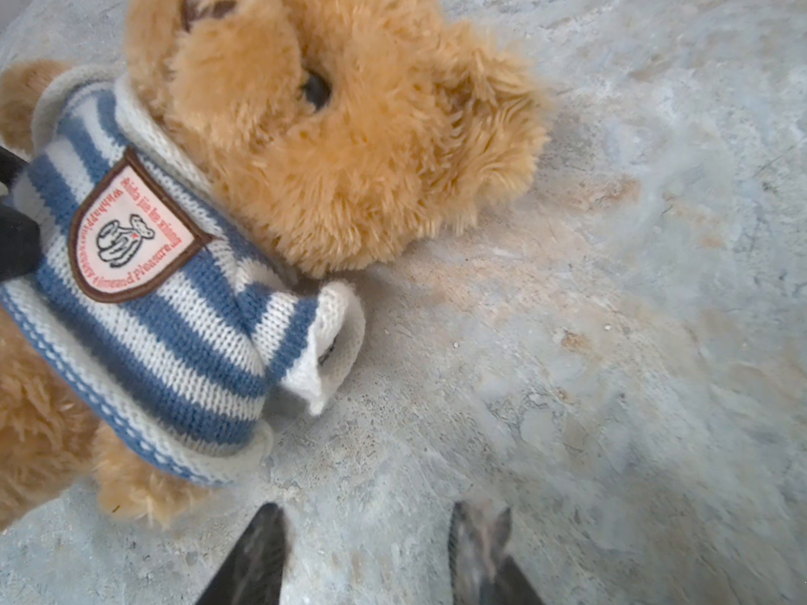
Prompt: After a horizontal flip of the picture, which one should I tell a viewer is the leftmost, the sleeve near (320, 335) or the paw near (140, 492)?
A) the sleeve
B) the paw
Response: A

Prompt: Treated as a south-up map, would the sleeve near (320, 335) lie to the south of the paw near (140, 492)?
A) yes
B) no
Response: A

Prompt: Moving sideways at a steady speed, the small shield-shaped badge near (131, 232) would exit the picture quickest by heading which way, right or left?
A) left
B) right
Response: A

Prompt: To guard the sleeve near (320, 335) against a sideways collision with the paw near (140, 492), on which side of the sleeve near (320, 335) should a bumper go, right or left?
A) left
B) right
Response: A

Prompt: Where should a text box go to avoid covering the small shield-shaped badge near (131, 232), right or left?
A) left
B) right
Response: B

